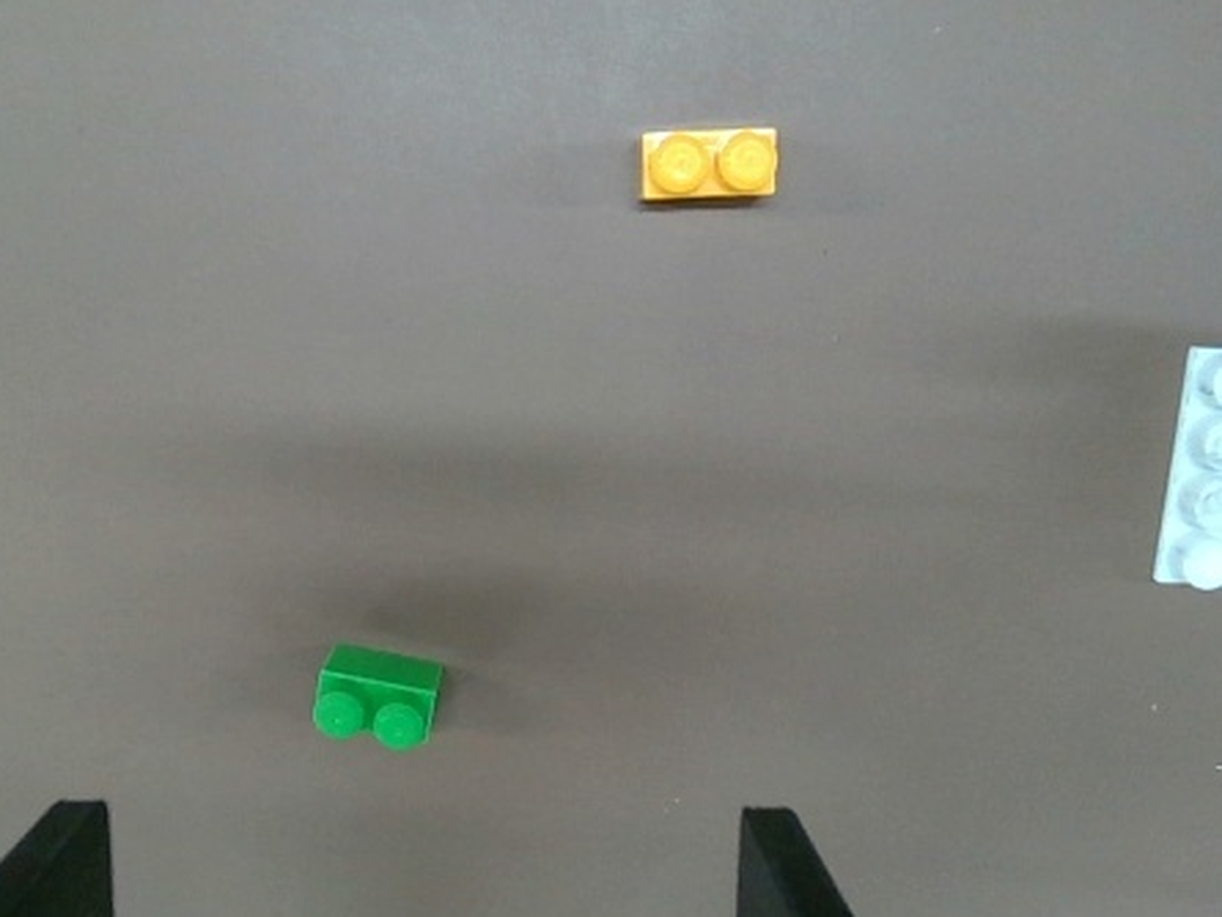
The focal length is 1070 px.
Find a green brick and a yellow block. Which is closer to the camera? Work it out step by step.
Green brick: at (374, 690), depth ≈ 56.0 cm
Yellow block: at (687, 166), depth ≈ 49.0 cm
Depths: 49.0 < 56.0
Answer: yellow block
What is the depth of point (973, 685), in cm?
58.5
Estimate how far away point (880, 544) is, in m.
0.57
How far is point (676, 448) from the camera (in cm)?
56.5
